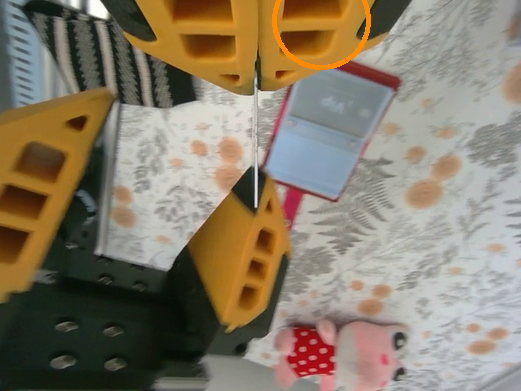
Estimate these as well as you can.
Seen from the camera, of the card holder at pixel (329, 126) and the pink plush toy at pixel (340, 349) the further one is the pink plush toy.
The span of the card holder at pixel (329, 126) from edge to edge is 10.2 centimeters.
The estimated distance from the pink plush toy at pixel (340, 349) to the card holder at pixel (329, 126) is 34.9 centimeters.
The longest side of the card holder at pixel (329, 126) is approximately 15.2 centimeters.
